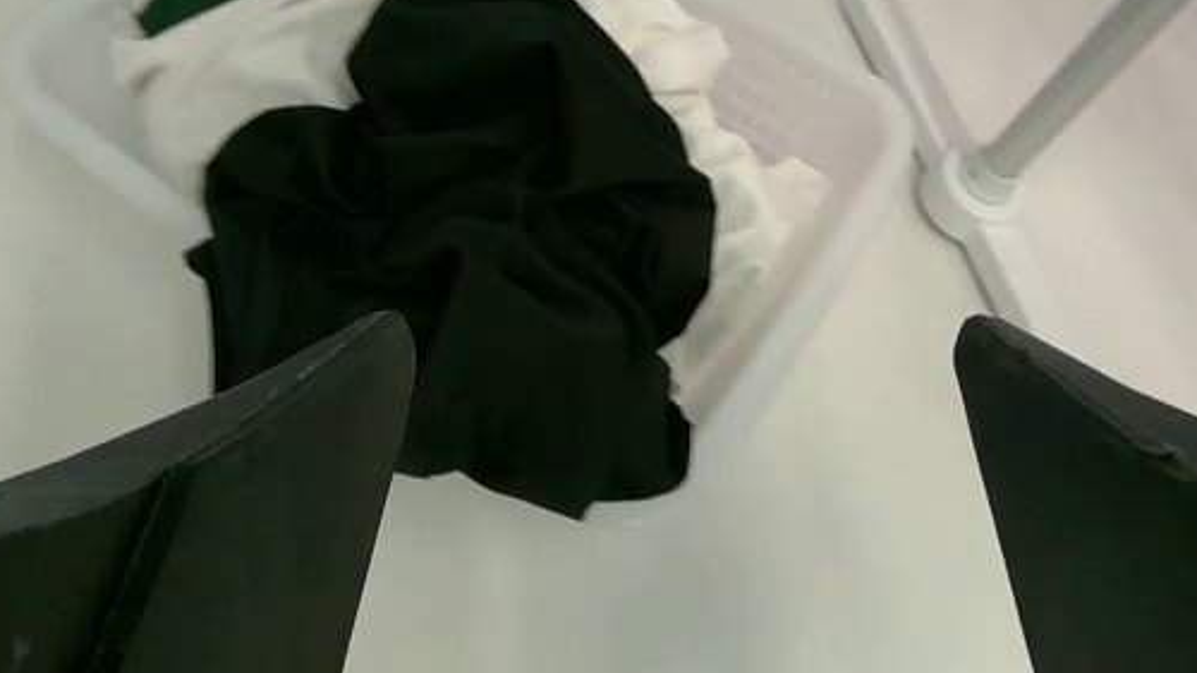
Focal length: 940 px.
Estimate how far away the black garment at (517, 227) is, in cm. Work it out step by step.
True span ≈ 20.1 cm
Edge pixels: (210, 166), (710, 266)
Apparent span = √((710 − 210)² + (266 − 166)²) = 510 px
Distance = focal length × true span ÷ apparent span = 940 × 20.1 ÷ 510 = 37.0 cm
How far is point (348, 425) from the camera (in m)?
0.120
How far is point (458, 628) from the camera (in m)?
0.400
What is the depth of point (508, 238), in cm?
34.5
